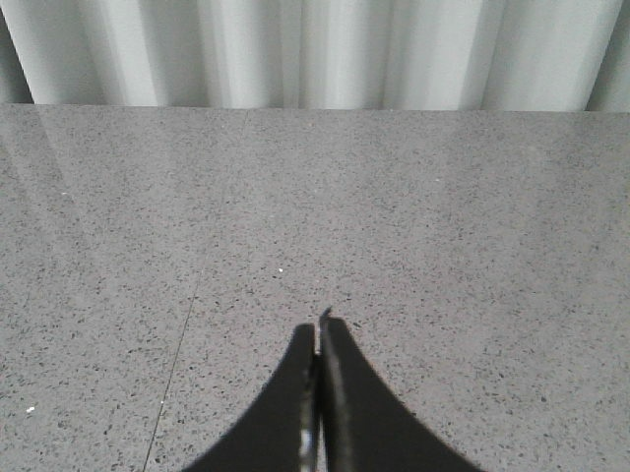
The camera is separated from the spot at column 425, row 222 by 44.7cm.
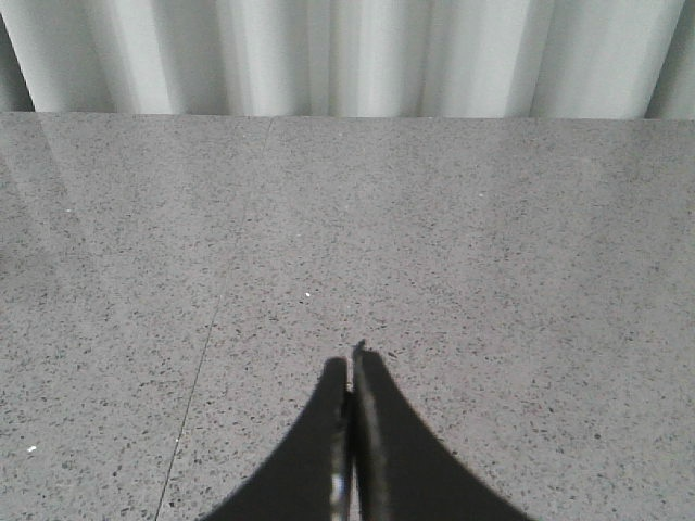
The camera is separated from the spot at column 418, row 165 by 54.5cm.
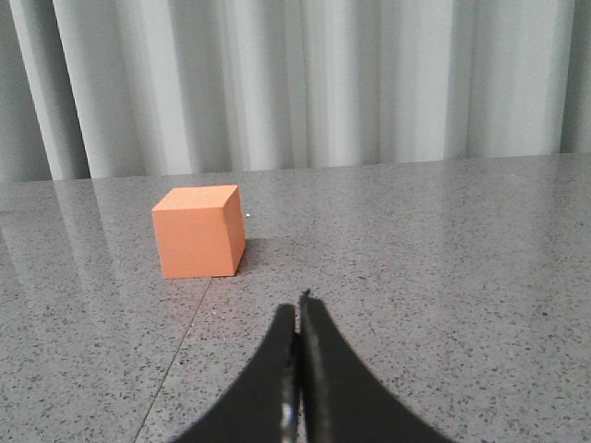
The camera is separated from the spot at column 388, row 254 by 39.8cm.
